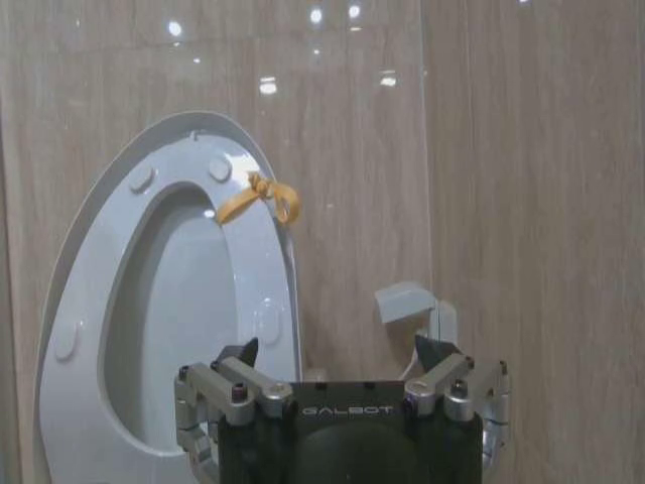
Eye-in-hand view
point (x=112, y=102) range from camera:
82.4 centimetres
farther one between point (x=440, y=41) and point (x=493, y=138):
point (x=440, y=41)
measured distance point (x=46, y=334) to point (x=112, y=102):
52.9 centimetres
farther from camera (point (x=30, y=352) vs point (x=46, y=334)):
point (x=30, y=352)
lens-to-point (x=105, y=425) distance:
43.5 centimetres
